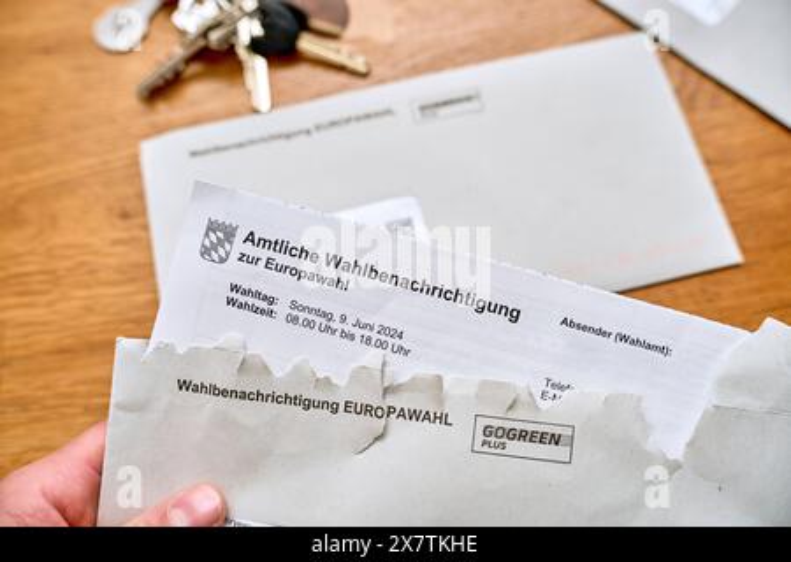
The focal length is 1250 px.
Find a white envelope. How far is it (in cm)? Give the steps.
Location: (484, 165)
Endpoints: (141, 150), (705, 171)
Apparent size = sqrt((705 - 141)^2 + (171 - 150)^2) = 564 px
Physical size: about 20.5 cm
Distance = focal length * physical size / apparent size = 1250 * 20.5 / 564 = 45.4 cm
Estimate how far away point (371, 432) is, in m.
0.390
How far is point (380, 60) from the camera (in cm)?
46.9
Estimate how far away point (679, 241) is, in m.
0.446
